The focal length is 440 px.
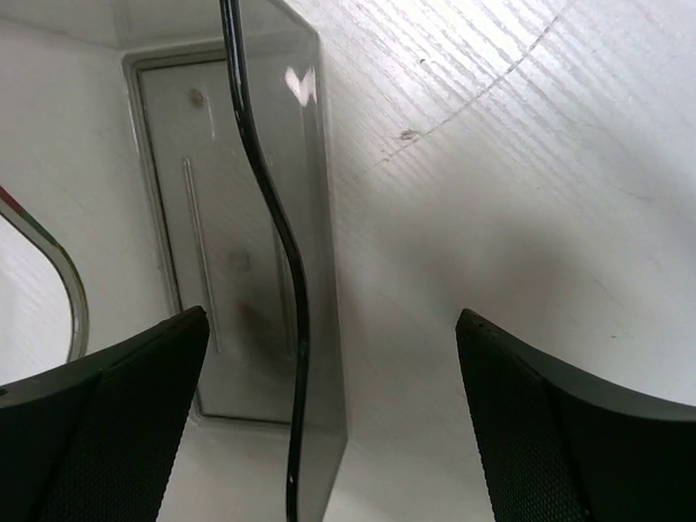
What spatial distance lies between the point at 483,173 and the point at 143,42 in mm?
123

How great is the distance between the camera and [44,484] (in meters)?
0.071

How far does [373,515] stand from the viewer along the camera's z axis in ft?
0.606

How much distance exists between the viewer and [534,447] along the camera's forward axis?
8.7cm

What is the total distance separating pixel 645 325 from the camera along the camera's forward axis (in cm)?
13.7

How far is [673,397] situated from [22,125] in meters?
0.257

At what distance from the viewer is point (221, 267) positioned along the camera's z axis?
16.8cm

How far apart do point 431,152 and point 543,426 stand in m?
0.087

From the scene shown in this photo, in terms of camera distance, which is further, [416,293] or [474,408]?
[416,293]

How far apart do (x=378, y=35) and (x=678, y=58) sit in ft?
0.270

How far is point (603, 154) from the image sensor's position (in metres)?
0.127

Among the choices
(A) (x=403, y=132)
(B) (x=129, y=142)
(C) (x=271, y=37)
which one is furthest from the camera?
(B) (x=129, y=142)

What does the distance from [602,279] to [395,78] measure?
0.297 feet

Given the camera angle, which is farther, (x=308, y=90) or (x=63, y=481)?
(x=308, y=90)

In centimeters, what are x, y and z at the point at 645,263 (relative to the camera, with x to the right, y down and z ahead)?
(9.1, 0.1, 13.2)

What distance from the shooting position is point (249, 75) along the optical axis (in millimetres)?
84

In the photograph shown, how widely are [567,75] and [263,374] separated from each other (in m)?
0.148

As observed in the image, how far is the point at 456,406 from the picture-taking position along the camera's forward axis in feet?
0.528

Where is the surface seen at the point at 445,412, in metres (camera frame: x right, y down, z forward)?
(0.037, 0.057, 0.163)

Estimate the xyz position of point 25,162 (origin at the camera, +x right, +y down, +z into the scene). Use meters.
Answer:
(-0.131, -0.040, 0.176)

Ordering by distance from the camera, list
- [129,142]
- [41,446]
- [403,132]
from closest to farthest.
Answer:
[41,446], [403,132], [129,142]

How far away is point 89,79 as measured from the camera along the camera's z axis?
0.159 meters

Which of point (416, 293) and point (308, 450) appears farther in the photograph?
point (416, 293)
